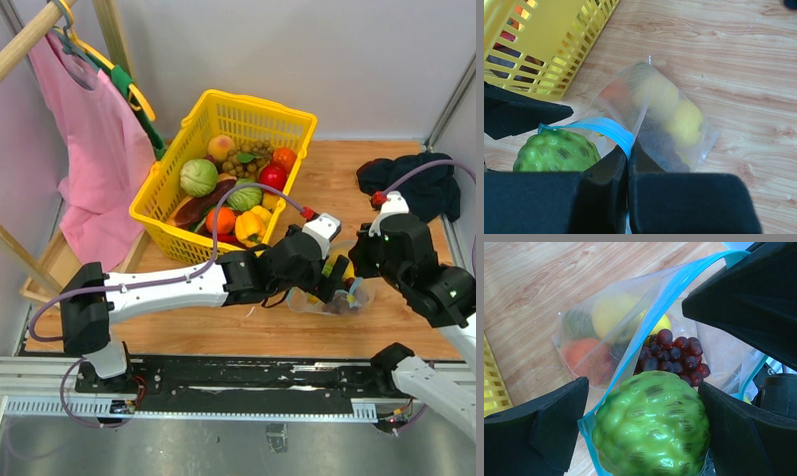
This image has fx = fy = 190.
The green bumpy fruit at (650,412) — depth? Give it in mm. Number only. Answer: 101
How far is the zip-top bag at (581,325) from where the picture was taken? Give it in mm. Number only. Answer: 330
Which lies at the greater depth: the spot at pixel (785,395) or the spot at pixel (728,401)? Answer: spot at pixel (785,395)
Tell me how far into the scene the spot at pixel (519,438) sits, measured from the camera. Give it in mm. Number only. Answer: 69
Estimate how far from the lens the spot at pixel (654,401) is. Give it in mm. Number only. Answer: 105
